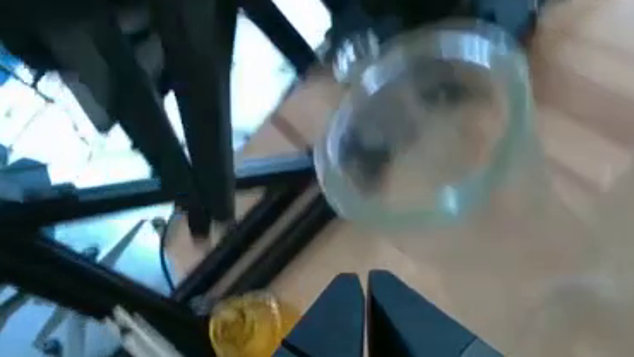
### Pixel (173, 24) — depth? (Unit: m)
0.130 m

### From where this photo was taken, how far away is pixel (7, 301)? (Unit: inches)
64.4 in

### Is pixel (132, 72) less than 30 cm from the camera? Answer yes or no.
Yes

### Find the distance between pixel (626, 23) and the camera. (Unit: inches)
17.5 in

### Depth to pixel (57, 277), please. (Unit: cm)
39.9 cm

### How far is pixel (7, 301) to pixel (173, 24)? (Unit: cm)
179.8 cm

